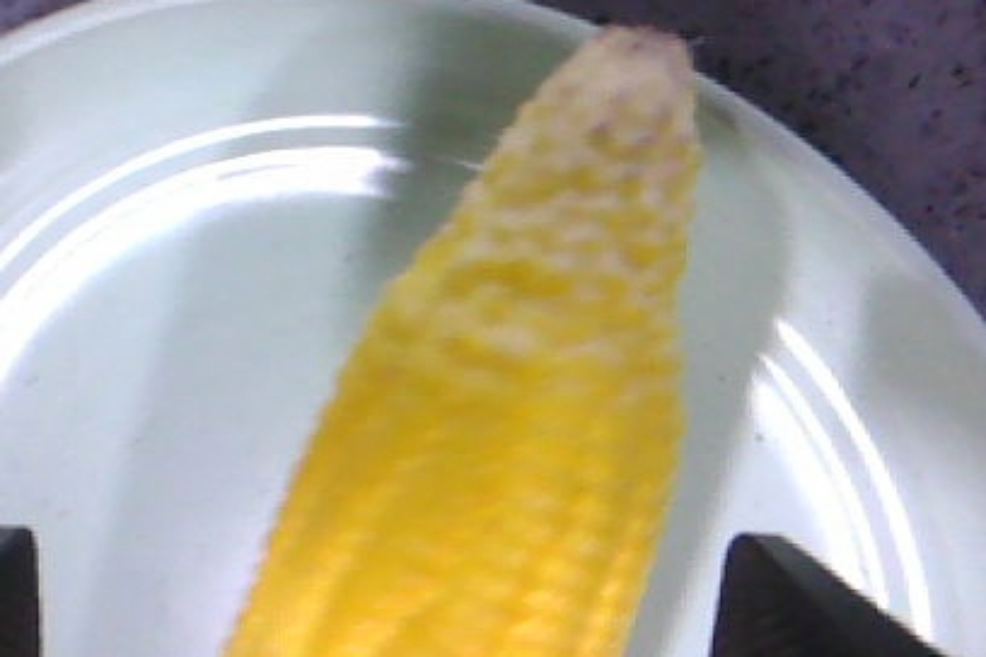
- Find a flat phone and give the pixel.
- I don't see the flat phone anywhere in the frame.
